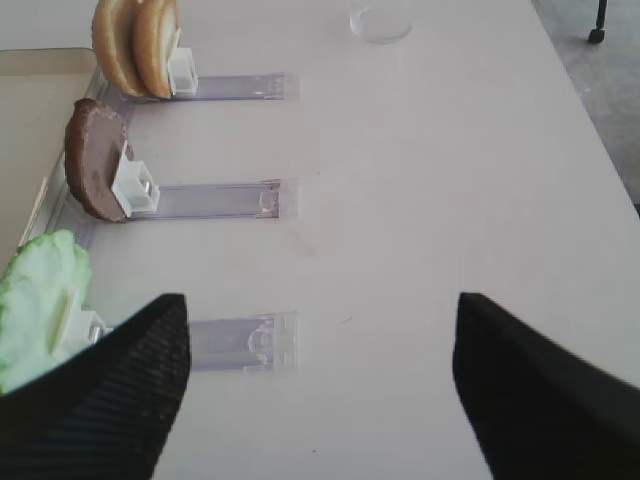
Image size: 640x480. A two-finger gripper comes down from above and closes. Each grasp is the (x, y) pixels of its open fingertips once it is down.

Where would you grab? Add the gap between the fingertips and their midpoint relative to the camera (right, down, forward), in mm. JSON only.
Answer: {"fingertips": [[44, 170], [140, 130]], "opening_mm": 70, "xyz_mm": [-165, -54, 355]}

